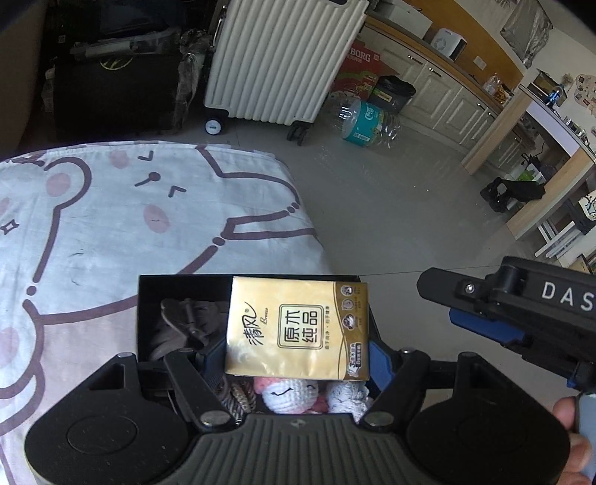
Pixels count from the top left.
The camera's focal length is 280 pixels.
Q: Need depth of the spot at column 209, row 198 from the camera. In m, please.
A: About 0.344 meters.
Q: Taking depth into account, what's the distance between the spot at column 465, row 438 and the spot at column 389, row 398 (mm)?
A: Roughly 25 millimeters in a straight line.
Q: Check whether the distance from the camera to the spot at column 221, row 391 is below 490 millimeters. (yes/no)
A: yes
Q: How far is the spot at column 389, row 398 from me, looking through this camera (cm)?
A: Around 6.8 centimeters.
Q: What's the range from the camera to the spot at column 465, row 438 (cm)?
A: Close to 4.7 centimeters.
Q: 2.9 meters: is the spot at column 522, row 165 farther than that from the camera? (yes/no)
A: no
